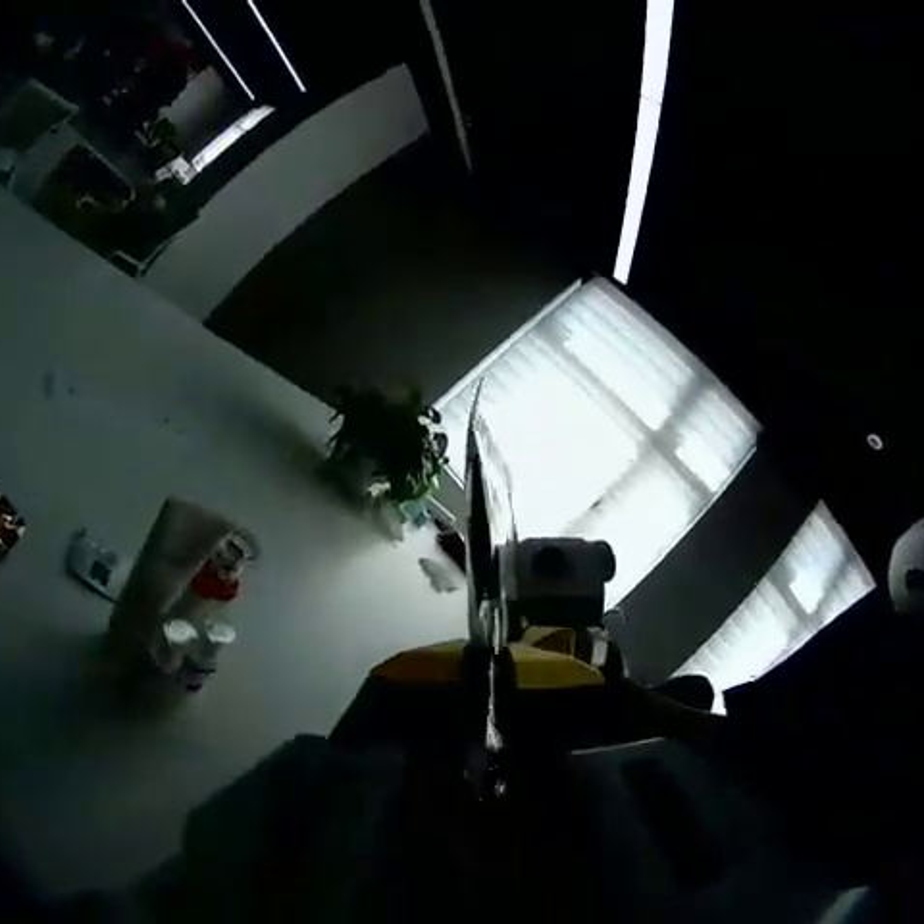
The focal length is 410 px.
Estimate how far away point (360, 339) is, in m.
2.816
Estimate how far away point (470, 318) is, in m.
2.766
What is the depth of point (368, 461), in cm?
107.3
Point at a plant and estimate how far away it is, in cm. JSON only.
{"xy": [391, 434], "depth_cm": 109.7}
